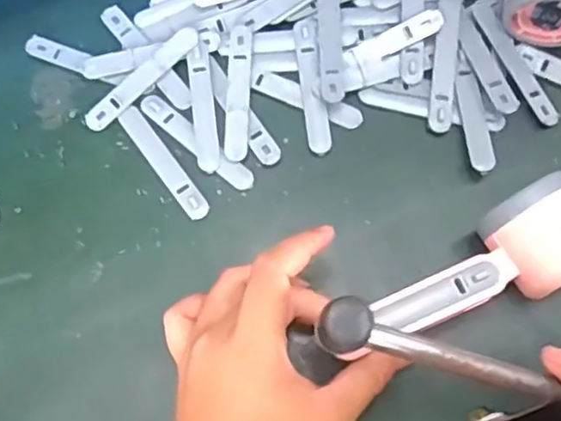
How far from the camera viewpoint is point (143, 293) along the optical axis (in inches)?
16.03

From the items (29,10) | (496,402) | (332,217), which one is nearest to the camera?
(496,402)

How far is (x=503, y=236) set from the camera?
361mm

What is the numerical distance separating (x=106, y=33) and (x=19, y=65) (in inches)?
2.54

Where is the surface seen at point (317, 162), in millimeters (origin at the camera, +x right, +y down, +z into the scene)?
(24, -31, 425)

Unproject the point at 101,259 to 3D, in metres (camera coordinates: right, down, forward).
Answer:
(-0.113, 0.031, 0.412)

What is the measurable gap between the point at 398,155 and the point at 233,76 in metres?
0.122

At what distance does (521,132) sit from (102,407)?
31.4 centimetres

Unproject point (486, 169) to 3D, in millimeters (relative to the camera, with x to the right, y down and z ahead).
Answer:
(128, -25, 408)

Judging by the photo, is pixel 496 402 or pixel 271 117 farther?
pixel 271 117

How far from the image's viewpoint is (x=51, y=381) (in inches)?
15.45

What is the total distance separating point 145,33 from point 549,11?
26.6 cm

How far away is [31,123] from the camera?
44.2 cm

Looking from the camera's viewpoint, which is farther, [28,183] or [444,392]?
[28,183]

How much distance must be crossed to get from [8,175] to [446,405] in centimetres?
31.3

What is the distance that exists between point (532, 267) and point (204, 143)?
213 mm

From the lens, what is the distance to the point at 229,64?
44.2cm

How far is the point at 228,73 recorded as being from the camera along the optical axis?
1.445ft

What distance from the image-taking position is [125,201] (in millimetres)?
423

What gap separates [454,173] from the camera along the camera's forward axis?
421 millimetres

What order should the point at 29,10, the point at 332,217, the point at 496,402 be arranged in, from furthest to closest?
the point at 29,10 > the point at 332,217 > the point at 496,402

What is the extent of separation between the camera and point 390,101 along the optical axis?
43.3 cm

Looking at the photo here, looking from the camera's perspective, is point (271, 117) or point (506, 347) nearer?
point (506, 347)
